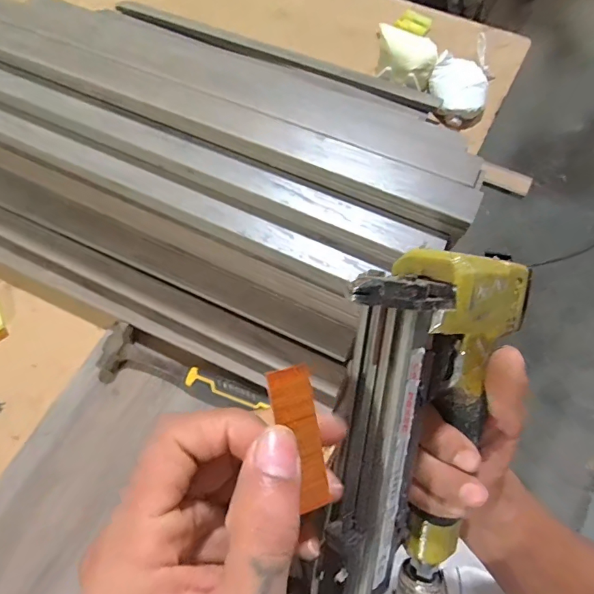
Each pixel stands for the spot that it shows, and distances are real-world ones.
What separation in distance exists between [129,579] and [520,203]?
1938mm

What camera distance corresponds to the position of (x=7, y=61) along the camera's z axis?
0.545 m

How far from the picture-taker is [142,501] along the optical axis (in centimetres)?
13.6

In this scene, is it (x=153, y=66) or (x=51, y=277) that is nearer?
(x=153, y=66)

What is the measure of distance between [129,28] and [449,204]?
0.486m

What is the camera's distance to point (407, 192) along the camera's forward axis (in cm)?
43.0

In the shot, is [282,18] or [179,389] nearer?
[179,389]

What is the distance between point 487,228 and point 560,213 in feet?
1.055

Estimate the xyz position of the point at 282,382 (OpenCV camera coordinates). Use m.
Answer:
(-0.005, 0.031, 0.154)

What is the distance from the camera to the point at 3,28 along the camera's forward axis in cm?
54.3

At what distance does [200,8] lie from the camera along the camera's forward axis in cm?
102.5

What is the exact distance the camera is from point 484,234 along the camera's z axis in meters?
1.936

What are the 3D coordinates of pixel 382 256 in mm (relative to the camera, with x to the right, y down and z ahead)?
(89, -42, 443)

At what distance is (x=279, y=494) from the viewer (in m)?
0.135

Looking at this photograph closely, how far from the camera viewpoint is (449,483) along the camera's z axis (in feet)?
0.708

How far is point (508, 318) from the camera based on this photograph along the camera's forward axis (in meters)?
0.222

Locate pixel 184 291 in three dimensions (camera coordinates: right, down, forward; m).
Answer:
(-0.160, -0.008, 0.608)

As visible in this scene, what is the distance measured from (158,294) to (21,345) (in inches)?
9.54

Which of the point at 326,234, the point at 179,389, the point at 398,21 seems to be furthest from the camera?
the point at 398,21

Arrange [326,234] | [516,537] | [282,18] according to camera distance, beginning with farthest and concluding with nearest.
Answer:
[282,18] → [326,234] → [516,537]

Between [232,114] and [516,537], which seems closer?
[516,537]

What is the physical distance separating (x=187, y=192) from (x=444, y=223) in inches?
11.20

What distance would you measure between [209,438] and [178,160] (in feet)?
1.372
